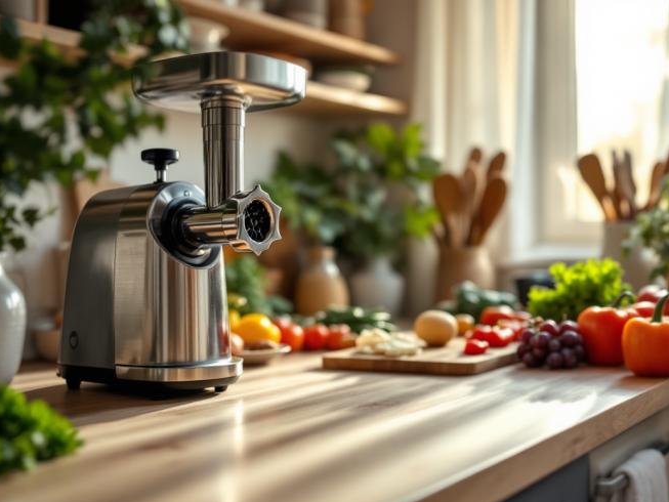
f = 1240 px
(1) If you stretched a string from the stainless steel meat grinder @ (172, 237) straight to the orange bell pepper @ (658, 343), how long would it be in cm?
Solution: 54 cm.
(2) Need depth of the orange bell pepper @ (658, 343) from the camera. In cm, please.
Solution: 135 cm.
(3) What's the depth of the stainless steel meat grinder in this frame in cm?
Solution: 123 cm.
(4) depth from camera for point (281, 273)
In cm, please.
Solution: 214 cm.
